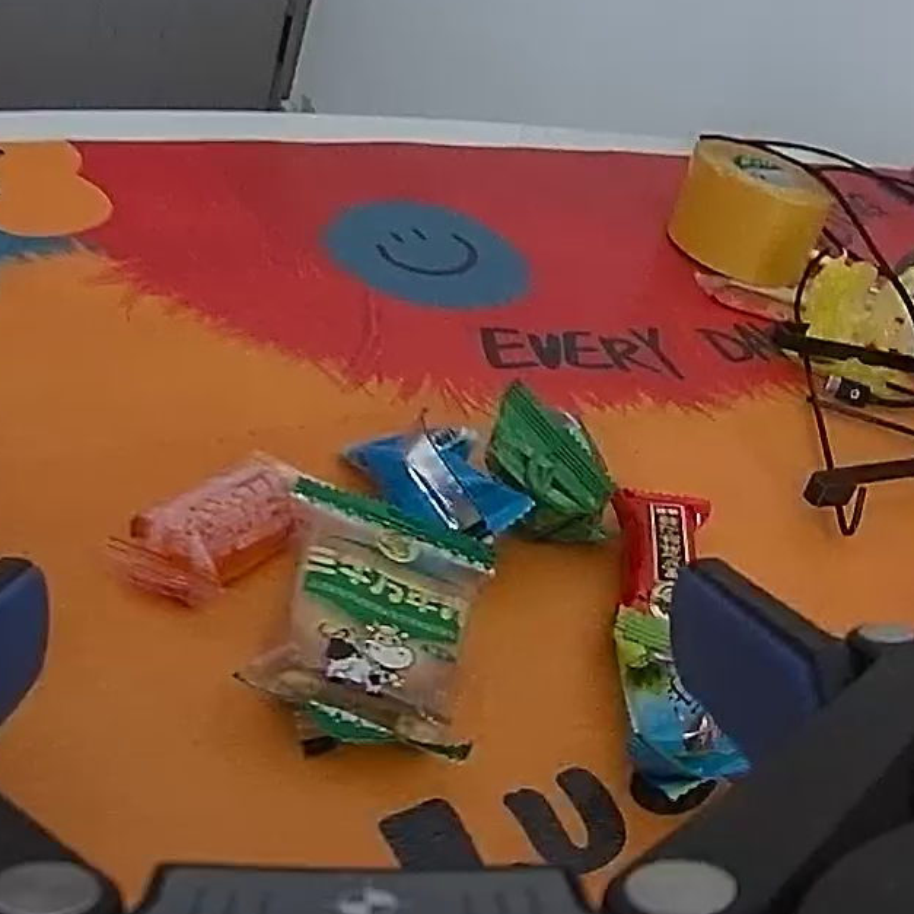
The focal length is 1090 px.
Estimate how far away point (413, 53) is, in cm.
168.9
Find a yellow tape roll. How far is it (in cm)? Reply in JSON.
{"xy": [755, 215], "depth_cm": 51.4}
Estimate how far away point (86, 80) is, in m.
1.983
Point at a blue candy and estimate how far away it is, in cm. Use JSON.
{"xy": [427, 484], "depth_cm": 31.8}
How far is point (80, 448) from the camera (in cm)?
33.3
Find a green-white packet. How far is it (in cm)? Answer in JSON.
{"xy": [384, 623], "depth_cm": 27.2}
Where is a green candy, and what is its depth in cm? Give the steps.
Position in the image: (551, 470)
Opposite edges: (508, 386), (583, 544)
Size in pixels = sqrt((583 - 508)^2 + (544 - 386)^2) = 175 px
True size: about 5.6 cm
Distance = focal length * true size / size in pixels = 1090 * 5.6 / 175 = 34.9 cm
